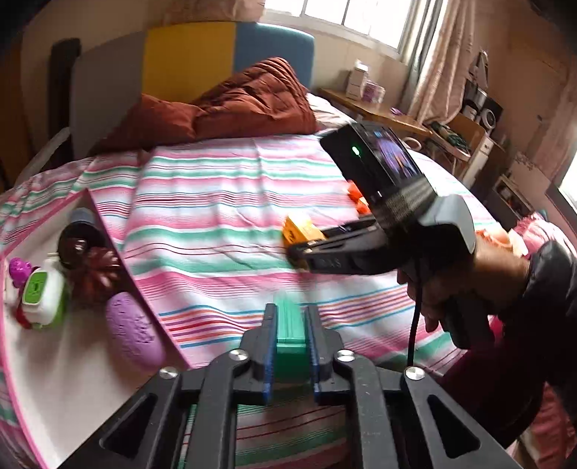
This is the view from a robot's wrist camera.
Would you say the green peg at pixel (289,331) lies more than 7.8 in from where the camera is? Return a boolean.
False
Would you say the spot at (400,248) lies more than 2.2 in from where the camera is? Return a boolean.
True
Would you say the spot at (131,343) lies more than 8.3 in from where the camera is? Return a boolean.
False
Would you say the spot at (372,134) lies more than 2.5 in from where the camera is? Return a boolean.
True
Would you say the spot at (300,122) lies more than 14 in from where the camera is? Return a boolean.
True
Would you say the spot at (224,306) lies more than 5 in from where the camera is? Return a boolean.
True
